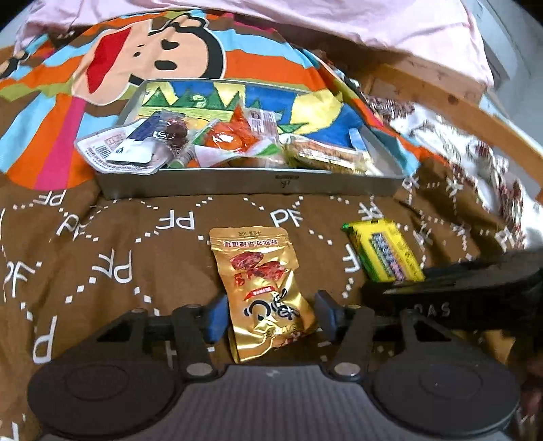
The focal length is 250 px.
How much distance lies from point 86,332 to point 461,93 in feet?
2.410

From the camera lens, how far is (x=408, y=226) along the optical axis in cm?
25.2

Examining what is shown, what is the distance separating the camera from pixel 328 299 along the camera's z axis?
12.1 centimetres

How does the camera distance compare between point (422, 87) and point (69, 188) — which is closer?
point (69, 188)

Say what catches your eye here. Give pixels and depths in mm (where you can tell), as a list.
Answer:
- brown bedspread (101, 257): 131 mm
- pink pillow (339, 17)

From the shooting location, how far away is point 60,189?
0.175 metres

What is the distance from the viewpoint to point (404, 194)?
1.046 ft

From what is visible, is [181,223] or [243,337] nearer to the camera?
[243,337]

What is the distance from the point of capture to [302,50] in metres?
0.516

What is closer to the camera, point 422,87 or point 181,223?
point 181,223

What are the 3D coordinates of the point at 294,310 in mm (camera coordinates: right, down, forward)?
(13, 46, 149)

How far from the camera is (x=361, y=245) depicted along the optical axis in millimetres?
206

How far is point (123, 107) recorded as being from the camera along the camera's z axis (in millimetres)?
282

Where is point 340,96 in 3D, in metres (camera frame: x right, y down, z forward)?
(0.124, -0.256, 0.403)

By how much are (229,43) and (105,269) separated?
522 millimetres

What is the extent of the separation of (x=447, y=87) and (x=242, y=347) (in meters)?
0.690

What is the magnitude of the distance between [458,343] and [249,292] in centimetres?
11.7

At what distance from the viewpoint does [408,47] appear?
1.604ft
